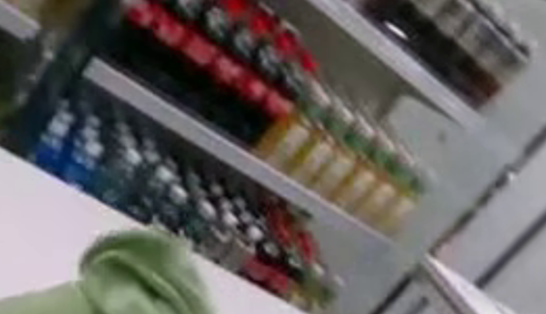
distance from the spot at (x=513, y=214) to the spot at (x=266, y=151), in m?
About 1.663 m apart.
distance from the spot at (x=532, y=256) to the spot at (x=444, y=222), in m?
About 1.508 m apart.
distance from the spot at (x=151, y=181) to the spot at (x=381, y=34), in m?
About 0.561 m apart.
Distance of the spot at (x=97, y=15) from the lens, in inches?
Roughly 45.1 in from the viewpoint.
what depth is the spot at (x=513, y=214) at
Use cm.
I'd say 287.1 cm.
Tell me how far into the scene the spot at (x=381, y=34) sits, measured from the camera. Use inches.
Approximately 58.6 in.
